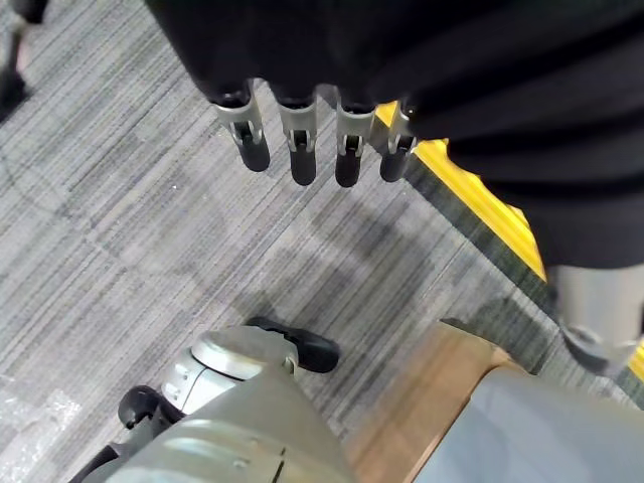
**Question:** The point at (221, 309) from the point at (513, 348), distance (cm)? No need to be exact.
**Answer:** 59 cm.

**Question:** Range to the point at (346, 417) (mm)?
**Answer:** 604 mm.

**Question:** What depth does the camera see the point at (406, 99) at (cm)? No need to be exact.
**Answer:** 8 cm.

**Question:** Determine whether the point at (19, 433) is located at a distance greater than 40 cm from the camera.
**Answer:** Yep.

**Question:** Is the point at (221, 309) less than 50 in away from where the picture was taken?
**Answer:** Yep.

